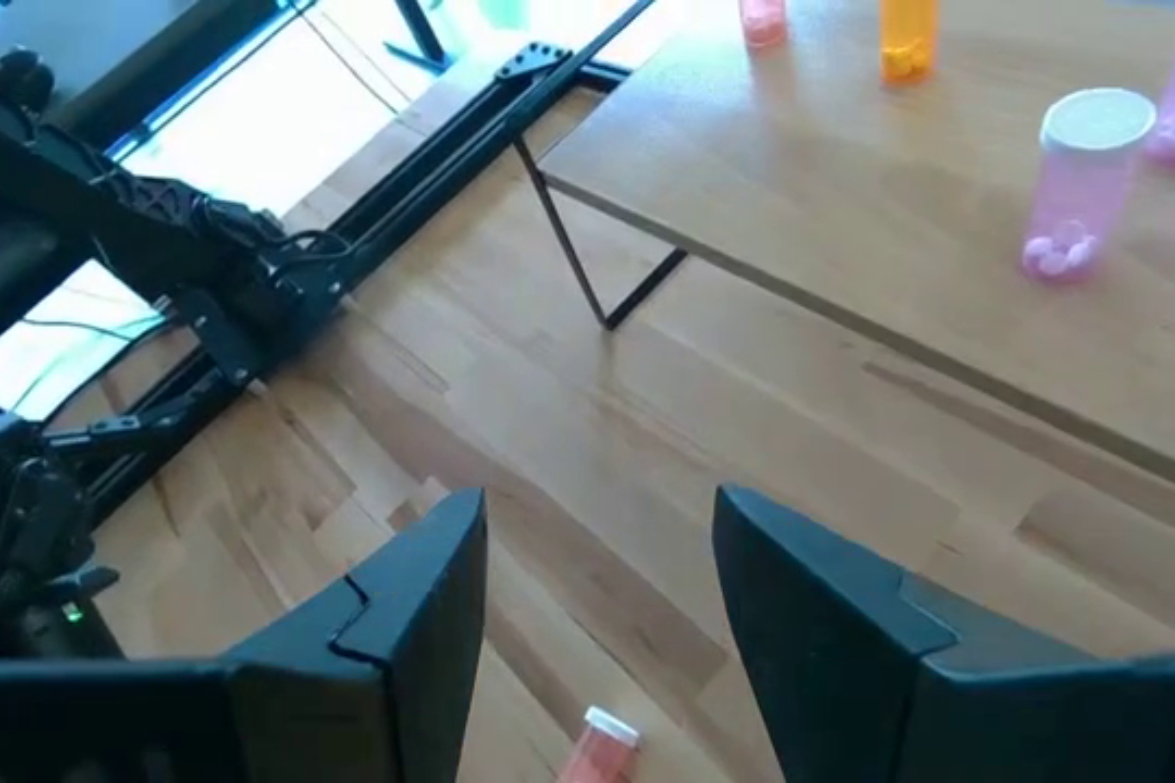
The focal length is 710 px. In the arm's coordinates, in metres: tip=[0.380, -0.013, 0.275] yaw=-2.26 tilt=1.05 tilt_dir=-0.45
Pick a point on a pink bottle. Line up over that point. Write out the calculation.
Pink bottle: pixel (1099, 122)
Where the gripper would land: (813, 779)
Offset right in the image ≈ 0.133 m
Offset up in the image ≈ 0.136 m
Image right, in the arm's axes = (cos(yaw), sin(yaw)) = (cos(-2.26), sin(-2.26)) = (-0.636, -0.772)
Image up, in the arm's axes = (-sin(yaw), cos(yaw)) = (0.772, -0.636)
Move = offset right × image right + offset up × image up = 0.133 × (-0.636, -0.772) + 0.136 × (0.772, -0.636) = (0.020, -0.189) m
Target = tip + move = (0.380, -0.013) + (0.020, -0.189) = (0.400, -0.202) m
Length of the move = √(0.020² + (-0.189)²) = 0.190 m
Lined up before the move (within 0.02 m)? 0.190 ≥ 0.02, so no
